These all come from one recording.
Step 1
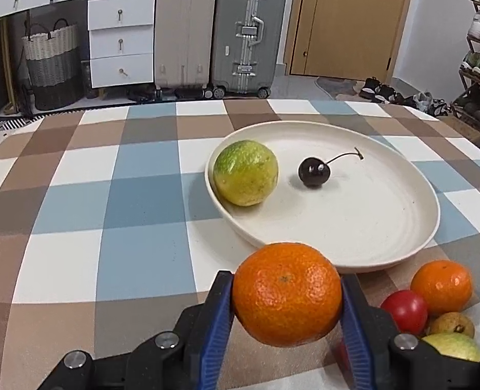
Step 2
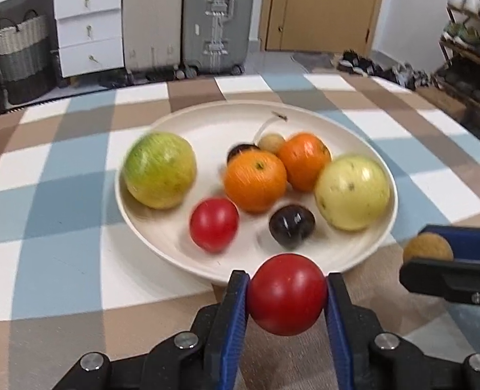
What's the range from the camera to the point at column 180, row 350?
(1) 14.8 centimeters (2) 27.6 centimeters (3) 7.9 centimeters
(3) 7.9 centimeters
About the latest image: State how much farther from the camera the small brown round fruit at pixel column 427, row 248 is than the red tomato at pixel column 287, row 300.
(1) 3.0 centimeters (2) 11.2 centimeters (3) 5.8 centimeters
(1) 3.0 centimeters
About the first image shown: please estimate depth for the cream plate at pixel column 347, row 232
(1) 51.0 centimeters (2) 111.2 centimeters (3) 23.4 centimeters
(3) 23.4 centimeters
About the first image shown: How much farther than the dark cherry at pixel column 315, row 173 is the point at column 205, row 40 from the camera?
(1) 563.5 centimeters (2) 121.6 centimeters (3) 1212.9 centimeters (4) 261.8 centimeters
(2) 121.6 centimeters
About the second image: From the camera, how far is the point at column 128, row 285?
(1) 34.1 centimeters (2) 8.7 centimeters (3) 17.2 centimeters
(3) 17.2 centimeters
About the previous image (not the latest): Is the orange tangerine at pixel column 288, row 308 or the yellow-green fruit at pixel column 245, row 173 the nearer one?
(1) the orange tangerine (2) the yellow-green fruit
(1) the orange tangerine
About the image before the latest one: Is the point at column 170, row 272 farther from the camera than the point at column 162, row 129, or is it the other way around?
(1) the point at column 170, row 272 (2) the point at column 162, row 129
(2) the point at column 162, row 129
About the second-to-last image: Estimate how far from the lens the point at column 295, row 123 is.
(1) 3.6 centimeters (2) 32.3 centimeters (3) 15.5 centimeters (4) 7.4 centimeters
(2) 32.3 centimeters
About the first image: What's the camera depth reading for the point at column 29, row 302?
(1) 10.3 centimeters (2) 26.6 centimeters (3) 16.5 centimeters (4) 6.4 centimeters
(3) 16.5 centimeters
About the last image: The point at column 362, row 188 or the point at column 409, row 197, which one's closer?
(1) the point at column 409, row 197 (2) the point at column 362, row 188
(2) the point at column 362, row 188
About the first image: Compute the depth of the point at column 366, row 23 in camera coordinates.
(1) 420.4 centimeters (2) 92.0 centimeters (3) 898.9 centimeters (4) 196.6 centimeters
(4) 196.6 centimeters
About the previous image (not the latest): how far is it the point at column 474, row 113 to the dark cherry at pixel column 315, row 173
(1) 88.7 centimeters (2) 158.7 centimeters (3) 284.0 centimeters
(2) 158.7 centimeters
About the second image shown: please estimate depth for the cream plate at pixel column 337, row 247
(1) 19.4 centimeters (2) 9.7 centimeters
(1) 19.4 centimeters
